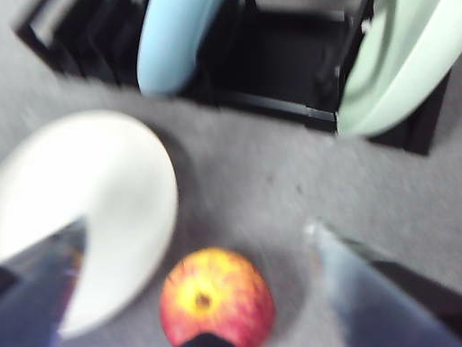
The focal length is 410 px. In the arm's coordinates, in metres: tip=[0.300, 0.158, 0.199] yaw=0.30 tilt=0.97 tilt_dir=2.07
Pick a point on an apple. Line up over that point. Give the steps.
Apple: pixel (217, 297)
Where the gripper would land: (259, 308)
Offset right in the picture ≈ -0.023 m
Offset up in the picture ≈ 0.006 m
Picture right, in the arm's axes = (cos(yaw), sin(yaw)) = (cos(0.30), sin(0.30)) = (0.955, 0.296)
Picture up, in the arm's axes = (-sin(yaw), cos(yaw)) = (-0.296, 0.955)
Move = offset right × picture right + offset up × picture up = -0.023 × (0.955, 0.296) + 0.006 × (-0.296, 0.955) = (-0.024, -0.001) m
Target = tip + move = (0.300, 0.158) + (-0.024, -0.001) = (0.276, 0.157) m
Distance to move = √((-0.024)² + (-0.001)²) = 0.024 m
Lined up before the move (within 0.02 m)? 0.024 ≥ 0.02, so no
